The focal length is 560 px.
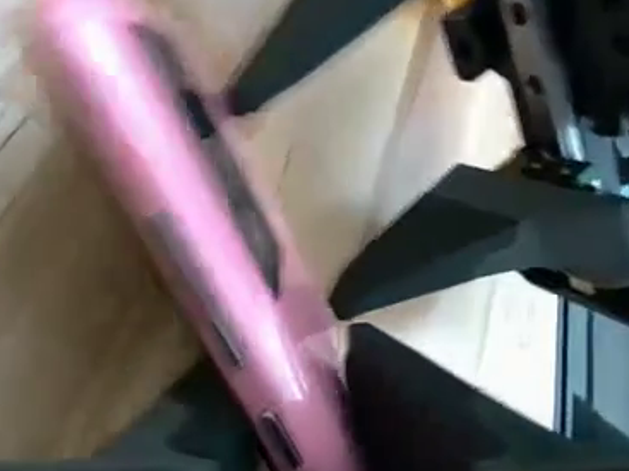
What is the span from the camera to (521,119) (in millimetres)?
165

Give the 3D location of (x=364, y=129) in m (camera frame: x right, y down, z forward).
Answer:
(0.015, -0.034, 0.183)

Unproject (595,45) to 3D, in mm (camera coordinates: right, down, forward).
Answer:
(68, -46, 144)

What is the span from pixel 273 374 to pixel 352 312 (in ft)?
0.20

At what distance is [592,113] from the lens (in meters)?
0.16

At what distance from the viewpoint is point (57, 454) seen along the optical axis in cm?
9.1

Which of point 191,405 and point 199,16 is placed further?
point 199,16

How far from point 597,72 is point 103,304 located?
0.13 meters

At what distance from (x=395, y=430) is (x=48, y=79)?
0.297 feet

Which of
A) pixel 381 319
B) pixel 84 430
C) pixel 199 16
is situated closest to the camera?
pixel 84 430

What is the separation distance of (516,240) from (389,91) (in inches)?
3.12

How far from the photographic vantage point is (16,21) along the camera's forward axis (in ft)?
0.34

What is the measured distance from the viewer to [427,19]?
0.23 m

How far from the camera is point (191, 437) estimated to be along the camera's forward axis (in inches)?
2.38

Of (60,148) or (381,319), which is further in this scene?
(381,319)

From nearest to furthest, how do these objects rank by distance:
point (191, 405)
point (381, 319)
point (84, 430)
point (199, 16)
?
point (191, 405) → point (84, 430) → point (199, 16) → point (381, 319)

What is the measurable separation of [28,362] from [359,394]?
58 mm

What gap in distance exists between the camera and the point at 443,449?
66 mm

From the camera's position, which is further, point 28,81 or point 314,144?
point 314,144

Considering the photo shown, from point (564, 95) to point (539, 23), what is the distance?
0.069ft

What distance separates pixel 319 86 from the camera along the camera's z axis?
6.66 inches

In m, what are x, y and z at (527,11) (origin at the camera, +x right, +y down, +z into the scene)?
(0.053, -0.056, 0.146)

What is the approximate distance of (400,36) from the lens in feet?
0.70
